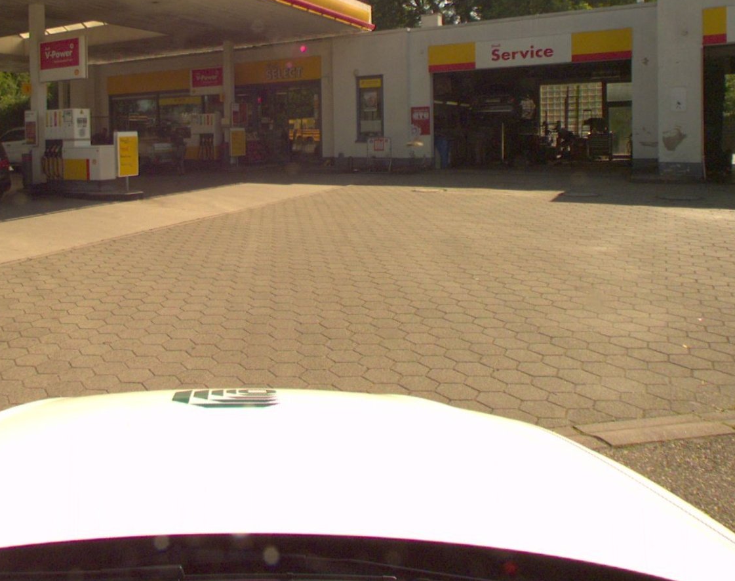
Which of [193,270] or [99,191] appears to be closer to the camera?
[193,270]

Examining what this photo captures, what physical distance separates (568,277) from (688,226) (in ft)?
12.9

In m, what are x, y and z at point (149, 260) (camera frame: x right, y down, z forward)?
(-2.66, -0.30, 7.55)

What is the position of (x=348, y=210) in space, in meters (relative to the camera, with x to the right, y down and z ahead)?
(-0.39, -1.43, 11.85)

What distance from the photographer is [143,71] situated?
967 inches

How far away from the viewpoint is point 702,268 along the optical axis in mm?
7689

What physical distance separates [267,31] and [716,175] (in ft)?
41.8

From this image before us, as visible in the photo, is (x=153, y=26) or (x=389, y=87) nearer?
(x=153, y=26)

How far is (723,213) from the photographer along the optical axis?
446 inches

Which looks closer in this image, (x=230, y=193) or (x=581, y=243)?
(x=581, y=243)

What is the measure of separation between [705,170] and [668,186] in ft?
7.98

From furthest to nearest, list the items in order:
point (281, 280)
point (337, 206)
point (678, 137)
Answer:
point (678, 137), point (337, 206), point (281, 280)

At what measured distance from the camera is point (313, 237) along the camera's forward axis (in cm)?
921

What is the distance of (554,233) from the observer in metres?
9.73

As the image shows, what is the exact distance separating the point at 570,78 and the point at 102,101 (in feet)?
64.6

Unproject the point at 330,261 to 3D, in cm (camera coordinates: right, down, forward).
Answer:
(-45, -32, 760)

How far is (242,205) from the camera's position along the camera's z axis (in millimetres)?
12681

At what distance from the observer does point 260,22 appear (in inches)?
711

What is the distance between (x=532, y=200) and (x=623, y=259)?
5.04 m

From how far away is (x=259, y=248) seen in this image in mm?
8458

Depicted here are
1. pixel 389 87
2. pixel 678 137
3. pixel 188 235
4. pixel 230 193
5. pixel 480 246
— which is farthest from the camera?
pixel 389 87

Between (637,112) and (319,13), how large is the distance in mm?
8930

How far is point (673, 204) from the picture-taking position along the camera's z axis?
1233cm
